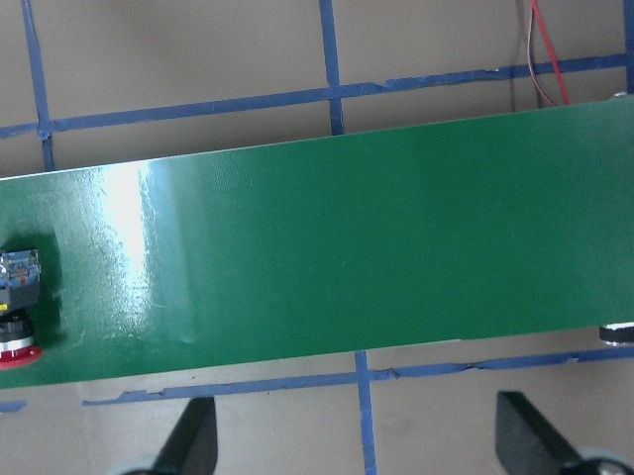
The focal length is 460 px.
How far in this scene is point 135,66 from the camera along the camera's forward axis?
376mm

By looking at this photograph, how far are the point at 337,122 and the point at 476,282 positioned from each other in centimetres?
16.7

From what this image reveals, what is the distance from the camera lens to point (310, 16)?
36.7cm

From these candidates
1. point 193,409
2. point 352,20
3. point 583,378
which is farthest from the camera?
point 583,378

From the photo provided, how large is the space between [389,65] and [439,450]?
13.00 inches

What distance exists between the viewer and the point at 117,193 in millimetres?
319

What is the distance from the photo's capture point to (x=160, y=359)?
32.6 centimetres

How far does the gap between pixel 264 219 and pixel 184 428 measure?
20.4 centimetres

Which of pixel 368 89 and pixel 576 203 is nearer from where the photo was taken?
pixel 576 203

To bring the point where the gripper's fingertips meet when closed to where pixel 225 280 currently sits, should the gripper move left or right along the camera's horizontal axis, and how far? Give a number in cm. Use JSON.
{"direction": "left", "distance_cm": 7.7}

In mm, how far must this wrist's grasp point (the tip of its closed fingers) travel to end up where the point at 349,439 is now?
273

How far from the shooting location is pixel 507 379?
394 mm

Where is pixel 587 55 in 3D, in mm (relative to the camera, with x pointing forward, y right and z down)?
(363, 213, -144)

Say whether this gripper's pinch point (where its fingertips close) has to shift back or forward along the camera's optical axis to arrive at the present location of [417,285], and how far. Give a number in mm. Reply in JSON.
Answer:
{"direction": "forward", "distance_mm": 158}

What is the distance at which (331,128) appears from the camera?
1.233 ft

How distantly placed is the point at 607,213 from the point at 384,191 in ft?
0.493

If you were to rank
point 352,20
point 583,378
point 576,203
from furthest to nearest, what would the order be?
point 583,378, point 352,20, point 576,203

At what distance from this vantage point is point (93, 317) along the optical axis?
1.075ft

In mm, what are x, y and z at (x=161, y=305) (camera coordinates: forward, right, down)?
(325, -111, 48)

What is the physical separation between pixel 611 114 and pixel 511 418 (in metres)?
0.254

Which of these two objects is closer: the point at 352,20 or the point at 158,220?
the point at 158,220

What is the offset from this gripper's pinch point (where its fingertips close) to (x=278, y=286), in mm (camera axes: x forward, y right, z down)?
(161, -40, -24)

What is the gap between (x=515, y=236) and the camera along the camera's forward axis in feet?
1.028

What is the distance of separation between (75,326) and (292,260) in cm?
16.3

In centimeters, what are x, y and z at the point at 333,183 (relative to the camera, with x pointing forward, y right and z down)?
(31.3, 1.0, -3.7)

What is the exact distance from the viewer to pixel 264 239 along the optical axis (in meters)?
0.319
